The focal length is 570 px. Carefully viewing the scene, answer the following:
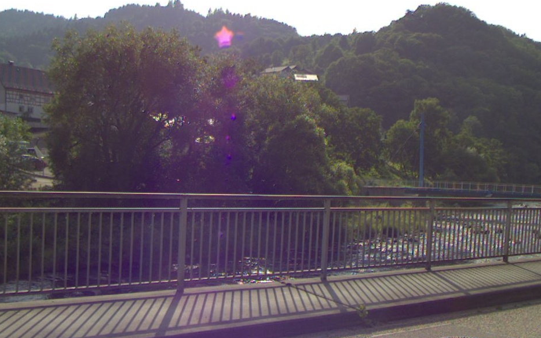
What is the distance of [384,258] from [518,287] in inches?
78.6

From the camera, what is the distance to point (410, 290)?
309 inches

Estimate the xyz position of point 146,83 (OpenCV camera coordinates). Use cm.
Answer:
(-987, -653, 4468)

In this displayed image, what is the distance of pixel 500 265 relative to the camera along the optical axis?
33.8 feet

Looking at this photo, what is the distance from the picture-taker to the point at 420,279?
850 centimetres

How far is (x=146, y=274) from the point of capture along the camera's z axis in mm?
6752

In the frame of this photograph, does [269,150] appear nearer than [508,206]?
No

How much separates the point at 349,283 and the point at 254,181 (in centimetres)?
5261

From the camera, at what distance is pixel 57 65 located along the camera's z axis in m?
46.0

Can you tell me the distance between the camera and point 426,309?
7.58 m

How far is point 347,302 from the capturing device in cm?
695

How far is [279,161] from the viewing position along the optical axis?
52101 mm

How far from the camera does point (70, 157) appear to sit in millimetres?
48917

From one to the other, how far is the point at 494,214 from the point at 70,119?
140 ft

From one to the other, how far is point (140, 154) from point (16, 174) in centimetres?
1764

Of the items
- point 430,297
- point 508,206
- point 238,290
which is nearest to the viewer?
point 238,290

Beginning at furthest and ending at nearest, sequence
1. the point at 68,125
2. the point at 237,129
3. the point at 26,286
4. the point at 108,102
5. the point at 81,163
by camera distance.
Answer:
the point at 237,129
the point at 68,125
the point at 81,163
the point at 108,102
the point at 26,286

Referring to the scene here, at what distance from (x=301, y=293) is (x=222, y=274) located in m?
1.06

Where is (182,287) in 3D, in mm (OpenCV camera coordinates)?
(-1113, 1438, 7084)

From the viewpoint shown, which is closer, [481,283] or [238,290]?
[238,290]

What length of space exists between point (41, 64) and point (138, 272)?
47.3m

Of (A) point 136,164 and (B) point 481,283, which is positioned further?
(A) point 136,164

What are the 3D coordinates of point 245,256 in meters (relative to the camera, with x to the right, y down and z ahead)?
(-0.35, 1.12, 7.58)
